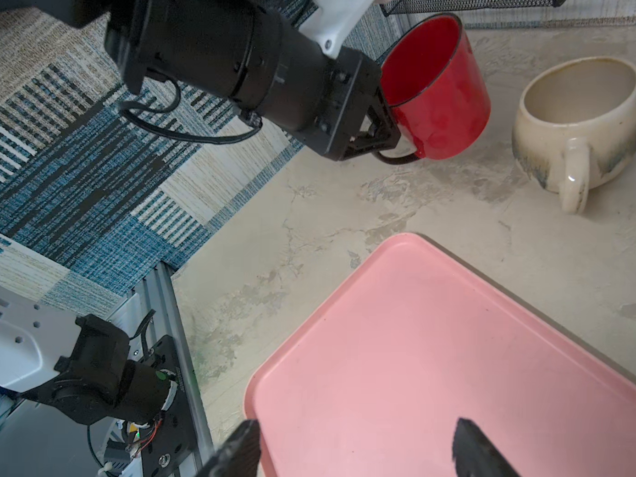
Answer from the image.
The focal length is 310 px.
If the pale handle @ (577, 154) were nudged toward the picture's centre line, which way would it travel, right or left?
left
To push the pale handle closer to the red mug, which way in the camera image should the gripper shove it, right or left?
left
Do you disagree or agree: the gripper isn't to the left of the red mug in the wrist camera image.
disagree
